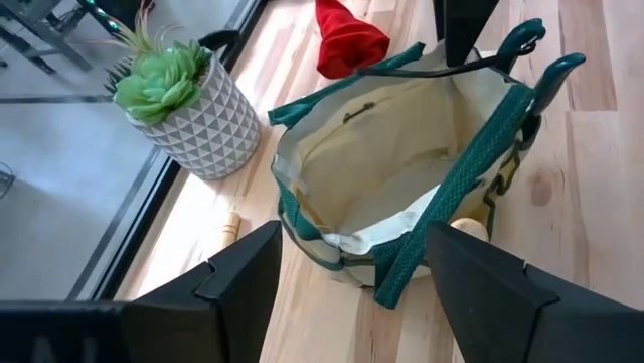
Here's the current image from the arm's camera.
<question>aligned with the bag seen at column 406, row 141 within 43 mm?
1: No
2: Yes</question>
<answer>1: No</answer>
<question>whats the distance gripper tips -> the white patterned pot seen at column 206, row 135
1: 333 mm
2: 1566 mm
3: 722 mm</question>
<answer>1: 333 mm</answer>
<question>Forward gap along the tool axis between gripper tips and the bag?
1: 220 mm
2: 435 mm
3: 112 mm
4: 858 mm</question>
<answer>1: 220 mm</answer>
